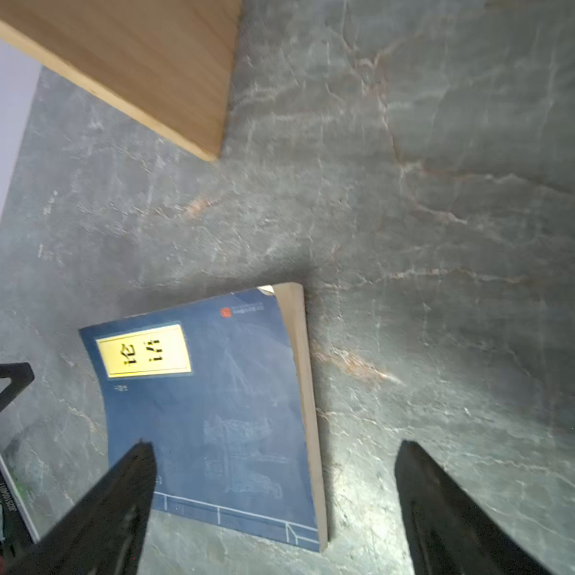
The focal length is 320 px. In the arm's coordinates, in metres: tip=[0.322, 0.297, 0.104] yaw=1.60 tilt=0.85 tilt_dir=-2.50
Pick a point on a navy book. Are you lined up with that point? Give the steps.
Navy book: pixel (203, 368)
Going straight down, the gripper lands at: (365, 408)
Offset right in the image ≈ -0.098 m
Offset up in the image ≈ 0.017 m
Image right, in the arm's axes = (cos(yaw), sin(yaw)) = (cos(1.60), sin(1.60)) = (-0.029, 1.000)
Image up, in the arm's axes = (-sin(yaw), cos(yaw)) = (-1.000, -0.029)
Move = offset right * image right + offset up * image up = -0.098 * (-0.029, 1.000) + 0.017 * (-1.000, -0.029) = (-0.014, -0.098) m
Target = tip + move = (0.322, 0.297) + (-0.014, -0.098) = (0.308, 0.199) m
Length of the move = sqrt((-0.014)^2 + (-0.098)^2) = 0.099 m
Lined up (within 0.02 m)? 0.099 >= 0.02, so no
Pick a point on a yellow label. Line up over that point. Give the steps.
Yellow label: pixel (149, 352)
Going straight down, the gripper lands at: (365, 408)
Offset right in the image ≈ -0.147 m
Offset up in the image ≈ 0.026 m
Image right, in the arm's axes = (cos(yaw), sin(yaw)) = (cos(1.60), sin(1.60)) = (-0.029, 1.000)
Image up, in the arm's axes = (-sin(yaw), cos(yaw)) = (-1.000, -0.029)
Move = offset right * image right + offset up * image up = -0.147 * (-0.029, 1.000) + 0.026 * (-1.000, -0.029) = (-0.022, -0.148) m
Target = tip + move = (0.322, 0.297) + (-0.022, -0.148) = (0.300, 0.149) m
Length of the move = sqrt((-0.022)^2 + (-0.148)^2) = 0.150 m
Lined up before the move (within 0.02 m)? 0.150 >= 0.02, so no
